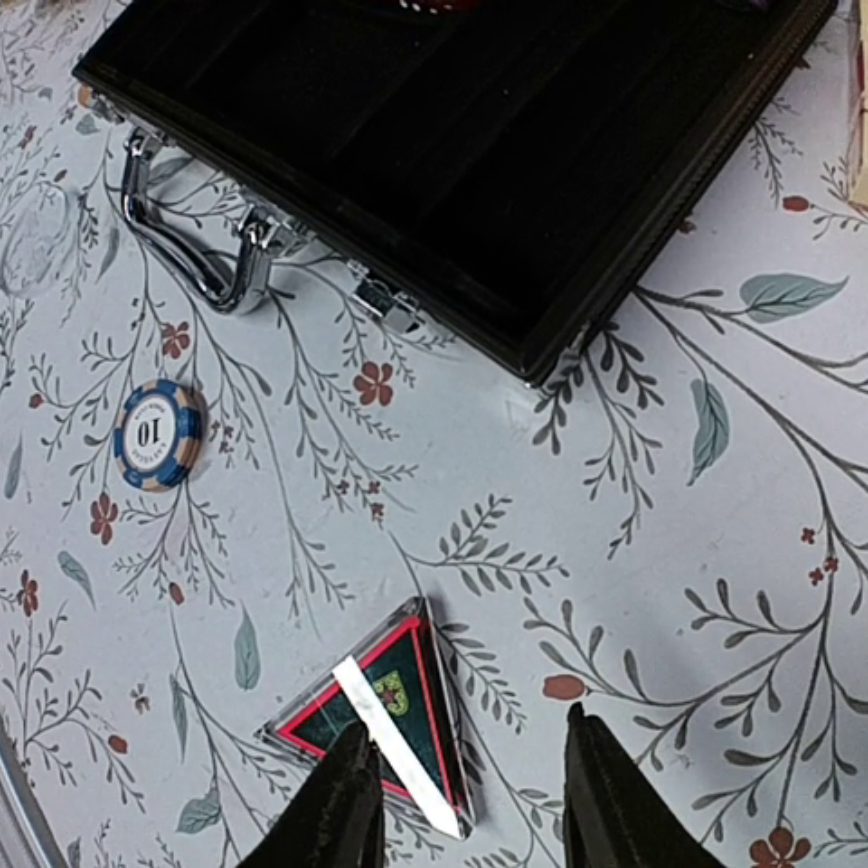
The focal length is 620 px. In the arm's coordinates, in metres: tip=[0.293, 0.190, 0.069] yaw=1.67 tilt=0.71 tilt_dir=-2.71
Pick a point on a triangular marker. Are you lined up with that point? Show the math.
Triangular marker: at (398, 659)
Going straight down, the gripper lands at: (536, 679)
Error right in the image ≈ -0.037 m
Error up in the image ≈ 0.006 m
Image right, in the arm's axes = (cos(yaw), sin(yaw)) = (cos(1.67), sin(1.67)) = (-0.099, 0.995)
Image up, in the arm's axes = (-sin(yaw), cos(yaw)) = (-0.995, -0.099)
Move = error right · image right + error up · image up = -0.037 · (-0.099, 0.995) + 0.006 · (-0.995, -0.099) = (-0.002, -0.037) m
New position = tip + move = (0.293, 0.190) + (-0.002, -0.037) = (0.291, 0.153) m
Distance to move = √((-0.002)² + (-0.037)²) = 0.037 m
Lined up (within 0.02 m)? 0.037 ≥ 0.02, so no
